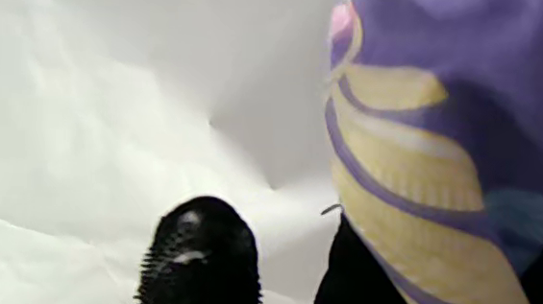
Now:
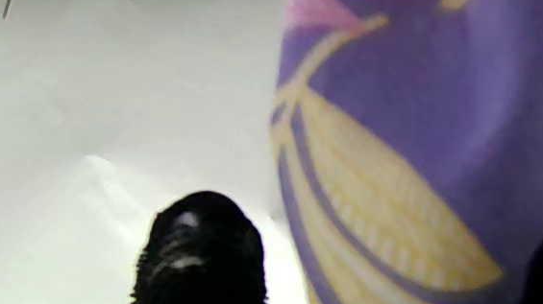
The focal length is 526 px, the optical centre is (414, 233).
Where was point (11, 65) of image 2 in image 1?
out of view
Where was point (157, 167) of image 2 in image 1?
[99, 21]
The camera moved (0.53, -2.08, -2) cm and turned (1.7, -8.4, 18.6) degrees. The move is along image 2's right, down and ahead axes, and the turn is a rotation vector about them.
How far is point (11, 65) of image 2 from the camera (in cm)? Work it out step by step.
Match in image 1: out of view, so can't triangulate
Estimated depth ~ 47.1 cm
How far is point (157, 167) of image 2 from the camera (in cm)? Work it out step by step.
Match in image 1: (99, 21)
Lens distortion: small
With the camera's turn undone = (99, 21) rotated by (-1.7, 8.4, -18.6) degrees = (154, 144)
Parallax in y = 144 - 167 = -23 px
Pixels from centre = 144 - 233 = -89 px
Depth = (focal length * move down - pixels from centre * move ahead) / parallax = (526 * (-2.08) - (-89) * (-2)) / (-23) = (-1094.08 - 178) / (-23) = -1272.08 / (-23) = 55.3 cm
